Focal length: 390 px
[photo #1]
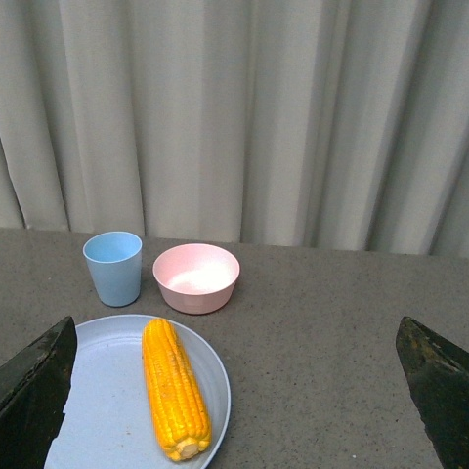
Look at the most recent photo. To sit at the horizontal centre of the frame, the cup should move right.
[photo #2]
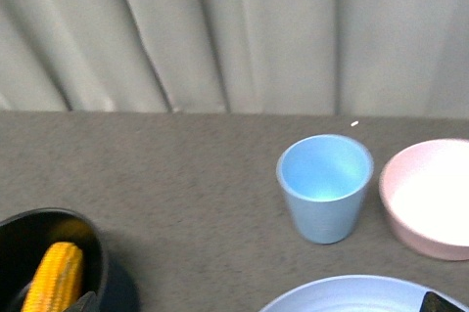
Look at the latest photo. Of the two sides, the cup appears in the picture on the right.
